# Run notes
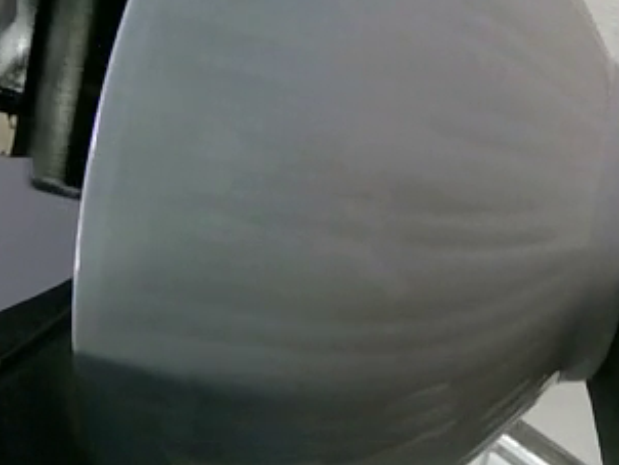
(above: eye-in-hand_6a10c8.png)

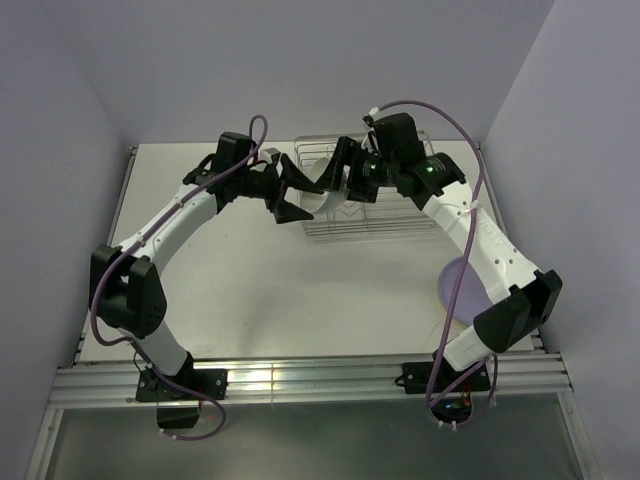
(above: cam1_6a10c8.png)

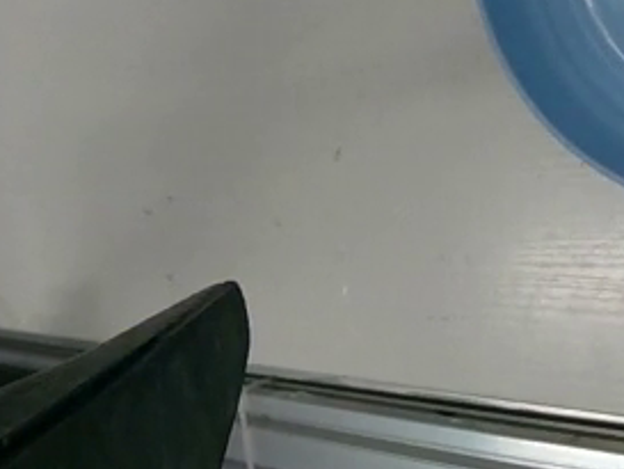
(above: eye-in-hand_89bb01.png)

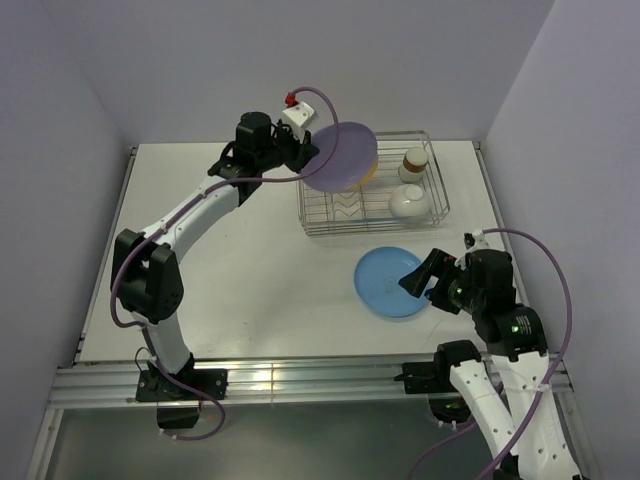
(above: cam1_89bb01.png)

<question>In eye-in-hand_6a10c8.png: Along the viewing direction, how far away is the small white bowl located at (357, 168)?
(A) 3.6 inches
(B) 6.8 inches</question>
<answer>(A) 3.6 inches</answer>
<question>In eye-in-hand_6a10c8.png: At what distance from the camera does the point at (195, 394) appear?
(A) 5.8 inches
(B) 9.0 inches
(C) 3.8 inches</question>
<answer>(C) 3.8 inches</answer>
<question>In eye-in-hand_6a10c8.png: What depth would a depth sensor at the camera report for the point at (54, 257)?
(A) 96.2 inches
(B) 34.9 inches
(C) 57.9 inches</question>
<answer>(B) 34.9 inches</answer>
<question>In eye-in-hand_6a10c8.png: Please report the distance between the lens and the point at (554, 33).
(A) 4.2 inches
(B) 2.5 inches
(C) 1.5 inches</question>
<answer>(A) 4.2 inches</answer>
